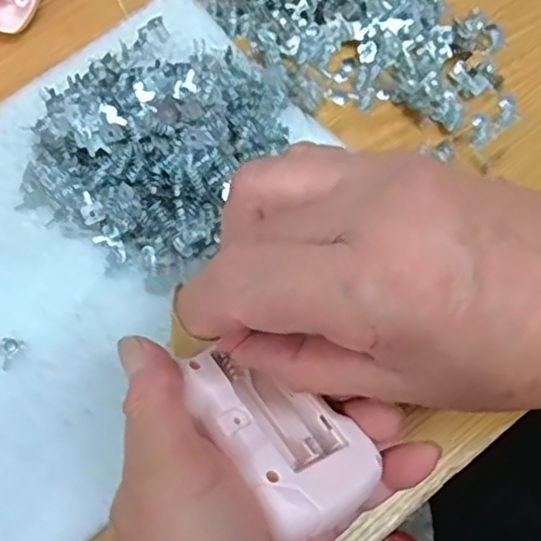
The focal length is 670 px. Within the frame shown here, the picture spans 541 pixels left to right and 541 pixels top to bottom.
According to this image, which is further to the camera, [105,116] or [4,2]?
[4,2]

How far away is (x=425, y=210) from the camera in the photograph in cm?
18.4

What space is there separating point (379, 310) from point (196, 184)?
0.139 meters

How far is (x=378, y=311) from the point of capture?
0.177m

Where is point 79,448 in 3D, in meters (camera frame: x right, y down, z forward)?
(-0.078, 0.073, 0.263)

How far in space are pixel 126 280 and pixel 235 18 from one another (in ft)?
0.528

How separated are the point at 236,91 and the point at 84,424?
16.8cm

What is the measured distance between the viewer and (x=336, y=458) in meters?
0.231

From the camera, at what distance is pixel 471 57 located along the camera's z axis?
14.71 inches

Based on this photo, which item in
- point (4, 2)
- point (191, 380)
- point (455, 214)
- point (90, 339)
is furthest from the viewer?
point (4, 2)

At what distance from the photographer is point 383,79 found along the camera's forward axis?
36.3 centimetres

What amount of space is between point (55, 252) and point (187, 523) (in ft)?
0.500

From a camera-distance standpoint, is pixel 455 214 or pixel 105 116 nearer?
pixel 455 214

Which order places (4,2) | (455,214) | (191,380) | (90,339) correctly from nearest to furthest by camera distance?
(455,214), (191,380), (90,339), (4,2)

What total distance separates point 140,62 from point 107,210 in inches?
3.38

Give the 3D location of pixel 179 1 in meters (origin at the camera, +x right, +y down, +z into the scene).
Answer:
(-0.049, -0.142, 0.362)

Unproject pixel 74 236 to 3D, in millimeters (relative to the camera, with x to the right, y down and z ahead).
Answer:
(-89, -15, 297)

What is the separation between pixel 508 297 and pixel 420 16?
227 millimetres

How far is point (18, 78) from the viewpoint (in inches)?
13.32

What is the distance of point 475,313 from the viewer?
18.2 centimetres

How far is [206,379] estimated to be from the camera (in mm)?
234

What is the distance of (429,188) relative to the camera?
18.9cm
